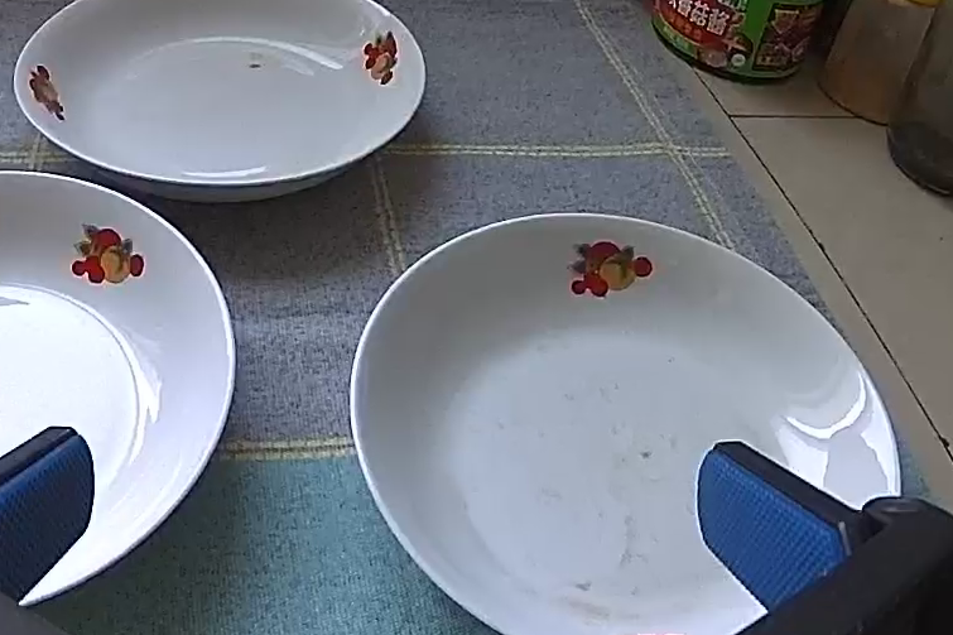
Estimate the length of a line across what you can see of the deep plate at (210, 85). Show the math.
Real size ~ 18.3 cm
Edges: (14, 83), (423, 83)
Apparent size = 423 - 14 = 409 px
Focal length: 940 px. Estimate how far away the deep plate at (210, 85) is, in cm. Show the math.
Distance = focal length * real size / apparent size = 940 * 18.3 / 409 = 42.1 cm
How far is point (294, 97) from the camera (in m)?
0.440
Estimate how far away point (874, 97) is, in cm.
49.4
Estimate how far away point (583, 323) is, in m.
0.345
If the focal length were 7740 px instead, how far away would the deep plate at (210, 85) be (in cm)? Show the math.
Distance = focal length * real size / apparent size = 7740 * 18.3 / 409 = 346.3 cm
